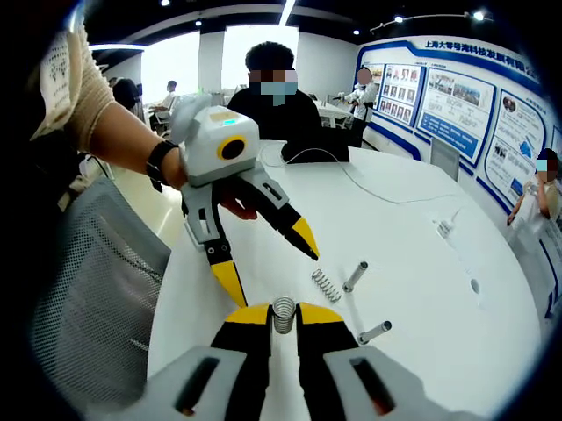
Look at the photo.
If you measured straight from pixel (228, 232) to pixel (425, 266) with a ruler, what would you get?
(1) 19.8 cm
(2) 36.9 cm
Answer: 2
Depth to pixel (147, 197), please.
(1) 17.7 cm
(2) 152.1 cm
(3) 74.3 cm
(4) 36.3 cm
Answer: 2
What distance is pixel (425, 266) from the camera at?
(1) 102.1 cm
(2) 199.3 cm
(3) 26.8 cm
(4) 52.3 cm
Answer: 3
does pixel (139, 279) exceed 40 cm in distance from the camera
(1) Yes
(2) No
Answer: 2
Give me the depth of pixel (228, 232).
(1) 54.4 cm
(2) 29.9 cm
Answer: 2
Where along the depth axis is pixel (357, 300), counting from the camera?
(1) 6.6 cm
(2) 12.1 cm
(3) 22.2 cm
Answer: 3
